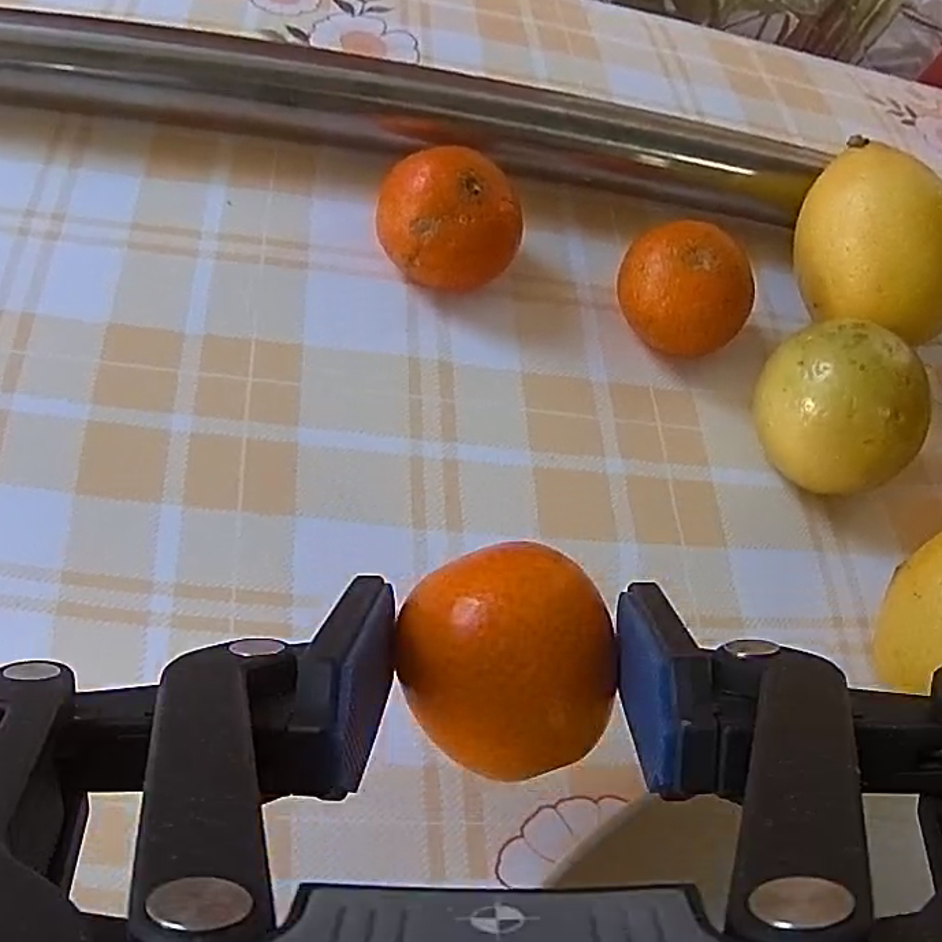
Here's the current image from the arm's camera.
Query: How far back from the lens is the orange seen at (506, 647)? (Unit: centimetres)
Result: 13.4
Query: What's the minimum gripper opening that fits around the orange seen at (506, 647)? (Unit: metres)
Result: 0.031
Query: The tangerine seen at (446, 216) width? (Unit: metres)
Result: 0.037
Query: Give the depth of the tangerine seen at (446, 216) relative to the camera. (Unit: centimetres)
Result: 25.2
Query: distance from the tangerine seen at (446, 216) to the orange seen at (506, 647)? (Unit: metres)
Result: 0.140
